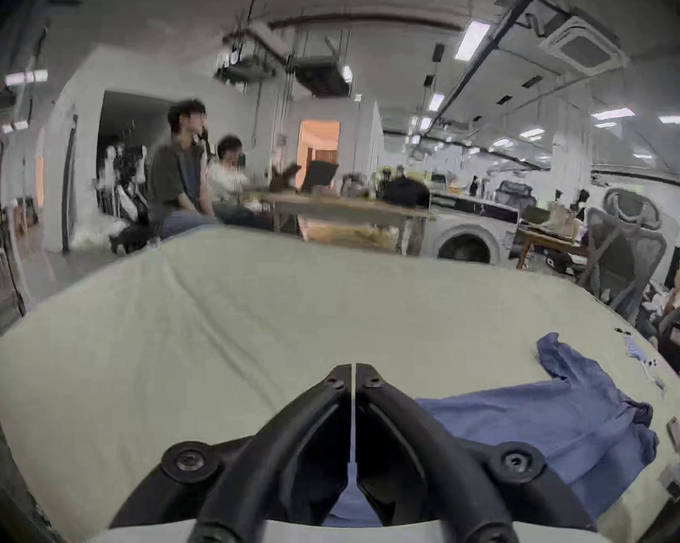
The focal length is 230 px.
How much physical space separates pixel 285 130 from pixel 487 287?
6425mm

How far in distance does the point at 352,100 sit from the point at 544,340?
653.5 centimetres

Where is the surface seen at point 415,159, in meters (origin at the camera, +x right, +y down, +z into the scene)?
(2.608, -3.902, 7.168)

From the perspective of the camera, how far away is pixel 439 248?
1264mm

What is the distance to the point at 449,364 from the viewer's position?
13.88 inches

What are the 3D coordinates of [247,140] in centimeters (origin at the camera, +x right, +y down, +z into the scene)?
(-240.7, -332.2, 503.0)

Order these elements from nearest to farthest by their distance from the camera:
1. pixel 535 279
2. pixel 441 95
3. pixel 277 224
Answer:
pixel 535 279 → pixel 277 224 → pixel 441 95

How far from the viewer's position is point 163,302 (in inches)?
16.02

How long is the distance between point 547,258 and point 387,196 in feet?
13.235

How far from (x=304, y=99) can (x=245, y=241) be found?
20.420 ft

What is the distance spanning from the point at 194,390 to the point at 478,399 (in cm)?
40.1

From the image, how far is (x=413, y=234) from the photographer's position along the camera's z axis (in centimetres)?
130.4

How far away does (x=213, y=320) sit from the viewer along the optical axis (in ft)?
1.283

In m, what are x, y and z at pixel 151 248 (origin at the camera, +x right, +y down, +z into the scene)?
(-0.697, -0.078, 0.674)

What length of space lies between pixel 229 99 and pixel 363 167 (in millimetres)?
3868

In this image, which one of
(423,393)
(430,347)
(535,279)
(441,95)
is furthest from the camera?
(441,95)

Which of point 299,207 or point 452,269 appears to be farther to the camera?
point 299,207

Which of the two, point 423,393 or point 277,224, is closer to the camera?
point 423,393

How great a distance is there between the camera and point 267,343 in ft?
1.195

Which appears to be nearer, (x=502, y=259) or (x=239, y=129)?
(x=502, y=259)

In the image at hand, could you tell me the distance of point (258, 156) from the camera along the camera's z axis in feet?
17.050

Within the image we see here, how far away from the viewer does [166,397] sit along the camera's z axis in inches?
8.84

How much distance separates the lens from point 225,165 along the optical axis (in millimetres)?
1584
